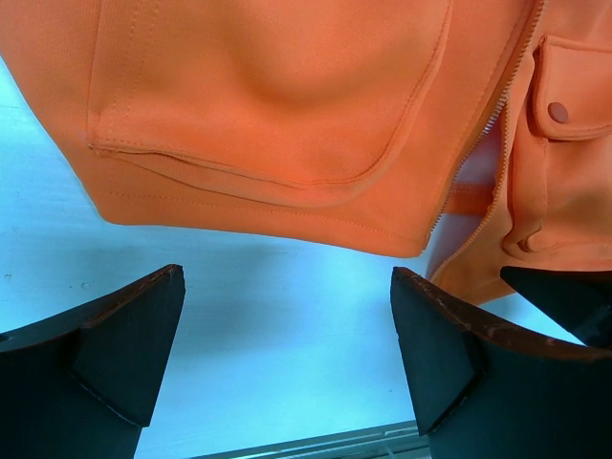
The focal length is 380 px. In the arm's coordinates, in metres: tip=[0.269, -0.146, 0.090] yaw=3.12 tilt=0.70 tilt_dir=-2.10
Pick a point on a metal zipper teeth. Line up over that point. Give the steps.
Metal zipper teeth: pixel (502, 100)
Spot straight below the gripper: (244, 231)
Error right in the picture ≈ 0.143 m
Error up in the picture ≈ 0.070 m
Picture right, in the arm's axes = (cos(yaw), sin(yaw)) = (cos(3.12), sin(3.12)) = (-1.000, 0.022)
Picture up, in the arm's axes = (-sin(yaw), cos(yaw)) = (-0.022, -1.000)
Move = error right × picture right + error up × picture up = 0.143 × (-1.000, 0.022) + 0.070 × (-0.022, -1.000) = (-0.145, -0.067) m
New position = tip + move = (0.269, -0.146) + (-0.145, -0.067) = (0.124, -0.213) m
Distance to move = √((-0.145)² + (-0.067)²) = 0.160 m
Lined up already (within 0.02 m)? 0.160 ≥ 0.02, so no
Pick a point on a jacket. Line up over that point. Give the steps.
Jacket: pixel (323, 121)
Spot straight below the gripper: (244, 231)
Error right in the picture ≈ 0.042 m
Error up in the picture ≈ 0.058 m
Picture right, in the arm's axes = (cos(yaw), sin(yaw)) = (cos(3.12), sin(3.12)) = (-1.000, 0.022)
Picture up, in the arm's axes = (-sin(yaw), cos(yaw)) = (-0.022, -1.000)
Move = error right × picture right + error up × picture up = 0.042 × (-1.000, 0.022) + 0.058 × (-0.022, -1.000) = (-0.043, -0.057) m
New position = tip + move = (0.269, -0.146) + (-0.043, -0.057) = (0.226, -0.203) m
Distance to move = √((-0.043)² + (-0.057)²) = 0.071 m
Lined up already (within 0.02 m)? 0.071 ≥ 0.02, so no
